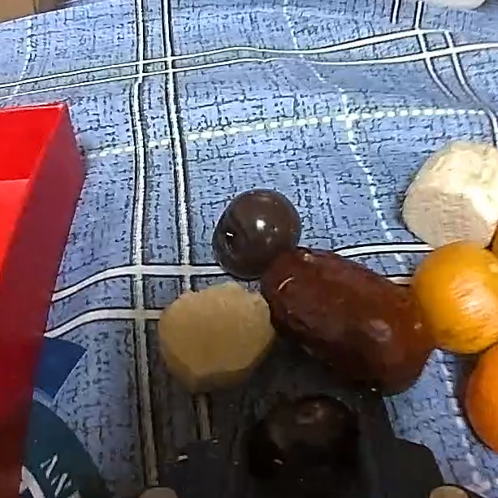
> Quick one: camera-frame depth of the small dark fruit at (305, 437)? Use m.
Roughly 0.106 m from the viewpoint.
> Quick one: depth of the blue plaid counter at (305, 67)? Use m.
Roughly 0.239 m from the viewpoint.
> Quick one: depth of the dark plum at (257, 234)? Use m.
Roughly 0.143 m from the viewpoint.
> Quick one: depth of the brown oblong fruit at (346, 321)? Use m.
Roughly 0.124 m from the viewpoint.
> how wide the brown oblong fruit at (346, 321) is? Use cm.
2.9 cm, roughly.
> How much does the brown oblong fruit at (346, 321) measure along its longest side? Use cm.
I'd guess 5.0 cm.
